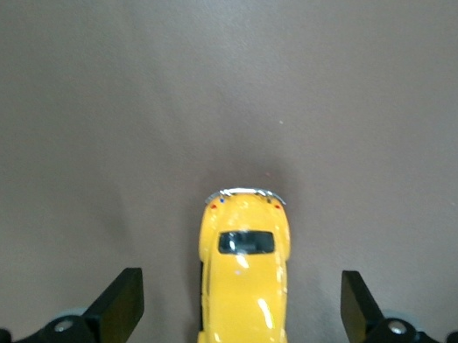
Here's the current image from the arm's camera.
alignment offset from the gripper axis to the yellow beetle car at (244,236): Left: 0 mm; up: 21 mm
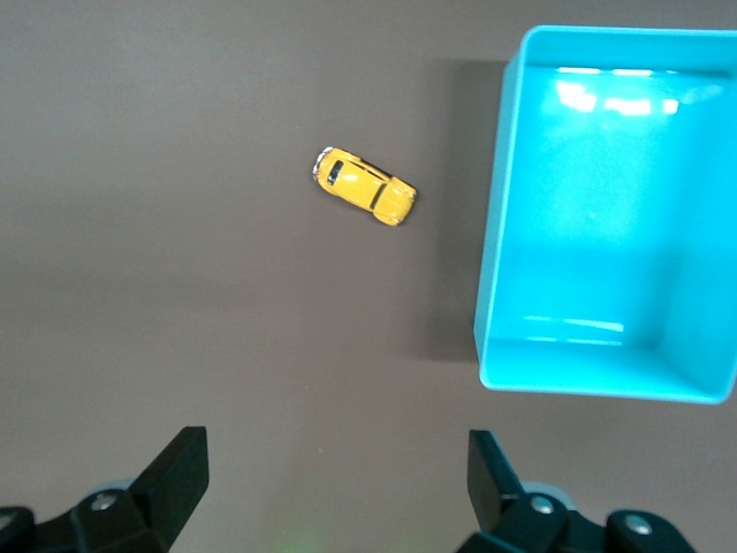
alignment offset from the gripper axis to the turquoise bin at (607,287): Right: 282 mm; up: 10 mm
